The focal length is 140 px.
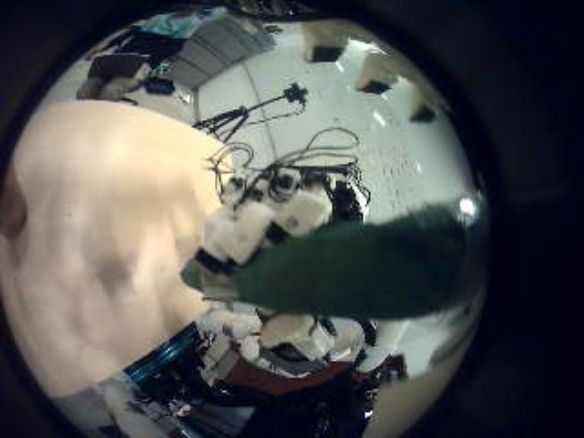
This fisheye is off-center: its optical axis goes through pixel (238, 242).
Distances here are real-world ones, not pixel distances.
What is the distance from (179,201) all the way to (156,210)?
0.10 meters

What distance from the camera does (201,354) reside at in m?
0.48

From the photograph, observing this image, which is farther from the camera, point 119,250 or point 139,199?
point 139,199

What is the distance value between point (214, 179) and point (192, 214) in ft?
0.75

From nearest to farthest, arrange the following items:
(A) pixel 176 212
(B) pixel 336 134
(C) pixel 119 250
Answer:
(C) pixel 119 250 → (A) pixel 176 212 → (B) pixel 336 134

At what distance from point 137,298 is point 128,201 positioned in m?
0.25

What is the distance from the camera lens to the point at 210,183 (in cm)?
56.6

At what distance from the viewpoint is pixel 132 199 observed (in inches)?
11.36

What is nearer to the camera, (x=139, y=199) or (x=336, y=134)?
(x=139, y=199)

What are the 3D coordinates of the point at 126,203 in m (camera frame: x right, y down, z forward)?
(-0.292, -0.101, 0.276)

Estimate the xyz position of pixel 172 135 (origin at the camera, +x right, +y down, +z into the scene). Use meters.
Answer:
(-0.252, -0.396, 0.385)

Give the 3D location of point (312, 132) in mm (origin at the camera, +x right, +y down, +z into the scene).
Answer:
(544, -839, 767)

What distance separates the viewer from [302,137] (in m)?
0.82

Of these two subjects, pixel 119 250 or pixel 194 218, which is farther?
pixel 194 218

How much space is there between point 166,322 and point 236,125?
1.09 m

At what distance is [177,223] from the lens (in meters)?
0.42

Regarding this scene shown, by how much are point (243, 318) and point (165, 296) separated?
0.26 metres

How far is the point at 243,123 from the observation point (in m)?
0.70

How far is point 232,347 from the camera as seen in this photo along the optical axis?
156.3 cm

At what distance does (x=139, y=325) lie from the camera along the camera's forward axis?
268 mm

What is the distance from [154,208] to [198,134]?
0.43m

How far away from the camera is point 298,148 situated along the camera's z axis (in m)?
0.87

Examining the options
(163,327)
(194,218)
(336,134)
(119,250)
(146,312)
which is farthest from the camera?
(336,134)
